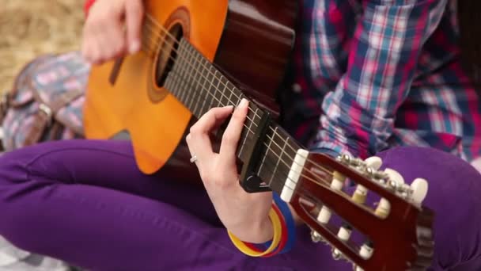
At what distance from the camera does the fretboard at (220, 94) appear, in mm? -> 975 millimetres.
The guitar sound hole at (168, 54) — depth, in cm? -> 114.0 centimetres.
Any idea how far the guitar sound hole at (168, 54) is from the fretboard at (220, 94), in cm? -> 18.9 centimetres.
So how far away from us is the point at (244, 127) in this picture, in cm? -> 90.4 centimetres.
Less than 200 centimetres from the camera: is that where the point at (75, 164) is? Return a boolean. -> True
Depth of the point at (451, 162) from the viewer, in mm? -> 936 millimetres.
